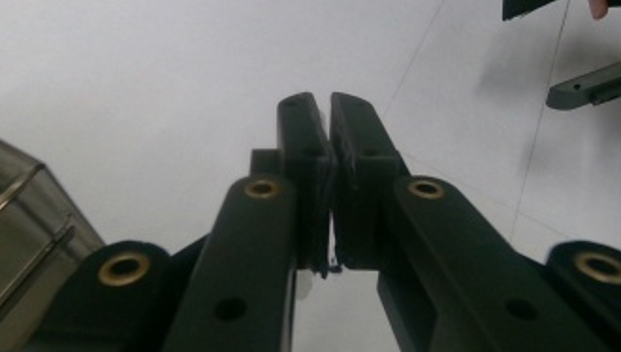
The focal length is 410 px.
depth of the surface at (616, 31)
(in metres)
Approximately 0.344 m.
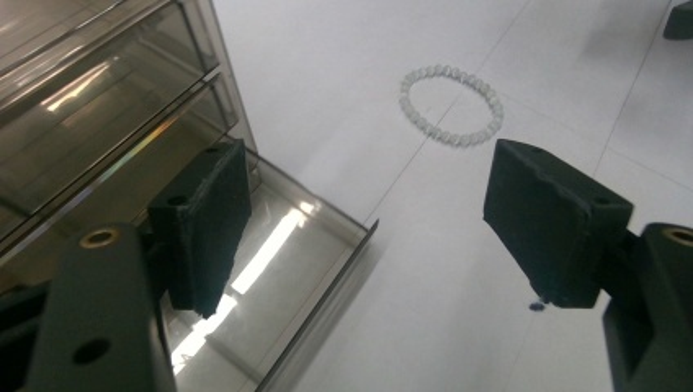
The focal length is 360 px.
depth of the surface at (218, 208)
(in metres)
Approximately 0.085 m.
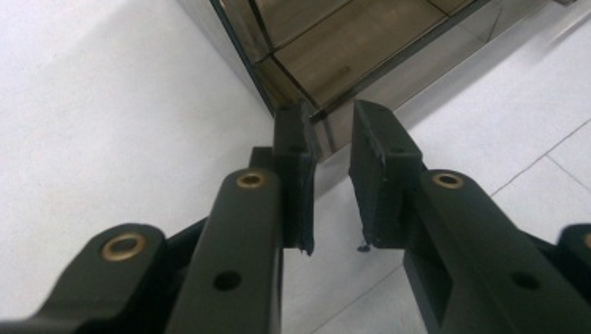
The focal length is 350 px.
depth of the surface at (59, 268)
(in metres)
Approximately 0.130 m.
